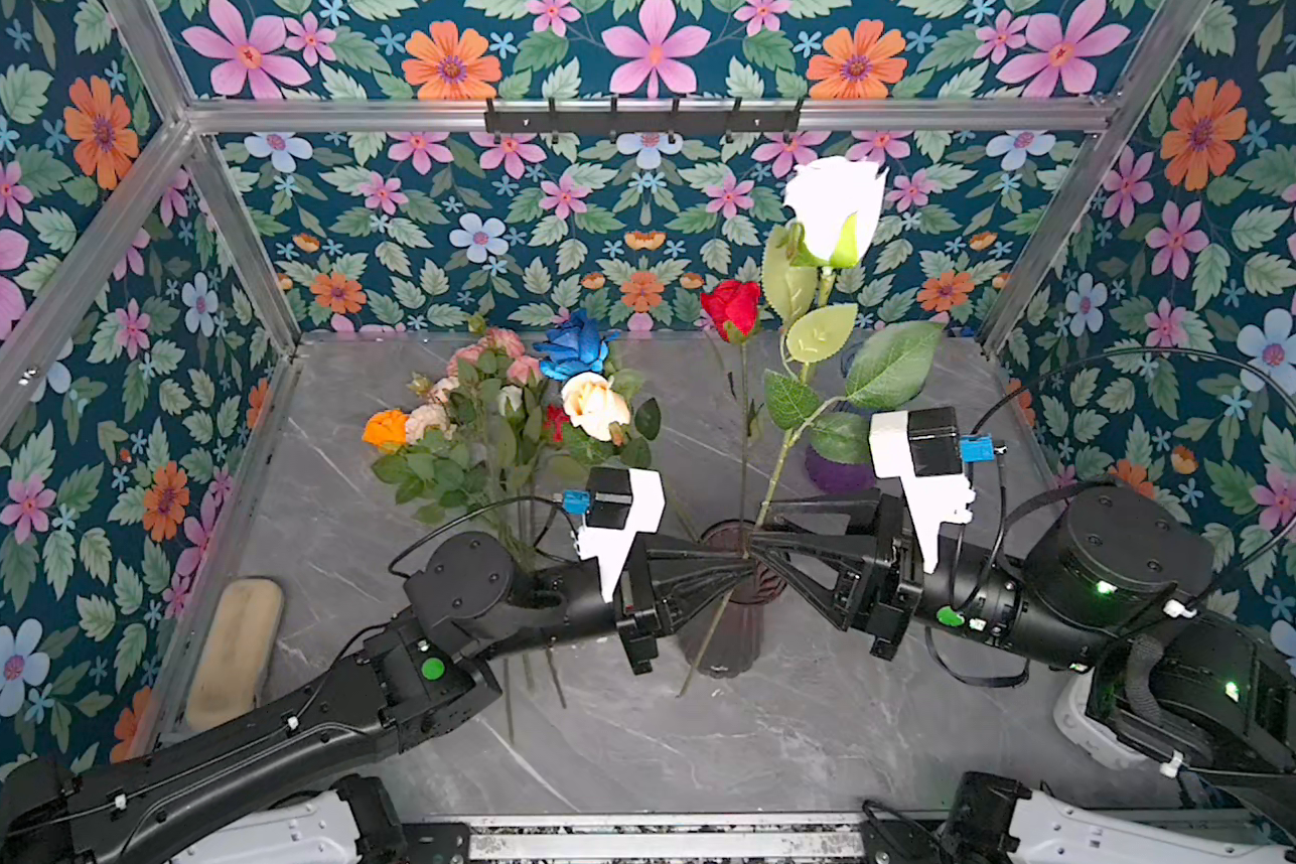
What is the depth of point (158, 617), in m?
0.932
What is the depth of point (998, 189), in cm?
105.0
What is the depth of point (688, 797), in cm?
79.7
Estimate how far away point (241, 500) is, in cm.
107.0
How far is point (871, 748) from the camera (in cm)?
82.6
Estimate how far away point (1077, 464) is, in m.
1.064
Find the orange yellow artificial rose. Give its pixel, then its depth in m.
(387, 429), 1.050 m
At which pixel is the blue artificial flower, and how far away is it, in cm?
(579, 346), 61.1 cm
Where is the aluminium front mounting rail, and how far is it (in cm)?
(644, 843), 77.2 cm
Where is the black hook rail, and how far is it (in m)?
(723, 119), 0.938 m
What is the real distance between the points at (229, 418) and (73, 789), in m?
0.752
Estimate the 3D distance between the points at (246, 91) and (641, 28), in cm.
50.3
